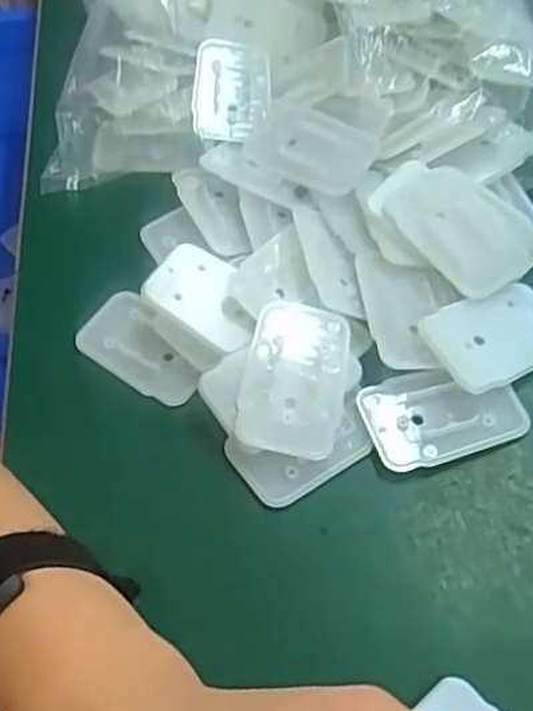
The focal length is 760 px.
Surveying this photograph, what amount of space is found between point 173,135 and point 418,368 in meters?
0.20

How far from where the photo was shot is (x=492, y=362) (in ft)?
1.14

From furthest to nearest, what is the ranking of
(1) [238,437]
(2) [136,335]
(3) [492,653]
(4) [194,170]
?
(4) [194,170] → (2) [136,335] → (1) [238,437] → (3) [492,653]

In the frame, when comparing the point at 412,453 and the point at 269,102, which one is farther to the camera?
the point at 269,102

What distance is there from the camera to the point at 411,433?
13.36 inches

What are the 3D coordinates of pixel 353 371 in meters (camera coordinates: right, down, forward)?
(0.039, 0.007, 0.349)

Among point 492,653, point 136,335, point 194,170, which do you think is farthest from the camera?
point 194,170

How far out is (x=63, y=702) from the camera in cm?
20.4

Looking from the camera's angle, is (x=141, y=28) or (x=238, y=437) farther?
(x=141, y=28)

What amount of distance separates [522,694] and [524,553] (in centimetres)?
5.4

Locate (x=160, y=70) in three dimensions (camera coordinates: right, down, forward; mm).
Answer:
(-61, -163, 436)

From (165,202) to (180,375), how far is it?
0.359ft

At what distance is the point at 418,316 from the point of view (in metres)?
0.36

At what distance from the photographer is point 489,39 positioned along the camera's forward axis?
0.40 metres

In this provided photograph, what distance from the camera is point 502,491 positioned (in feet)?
1.07

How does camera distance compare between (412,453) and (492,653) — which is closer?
(492,653)

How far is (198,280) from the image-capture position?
1.200 ft

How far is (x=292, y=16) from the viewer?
450 millimetres

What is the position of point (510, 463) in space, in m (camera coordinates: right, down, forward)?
(0.104, 0.046, 0.333)

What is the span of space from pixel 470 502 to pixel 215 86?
0.26 metres

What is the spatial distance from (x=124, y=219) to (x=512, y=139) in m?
0.21

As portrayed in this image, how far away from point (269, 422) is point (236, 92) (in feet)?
0.68

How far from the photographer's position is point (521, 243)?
0.38 meters
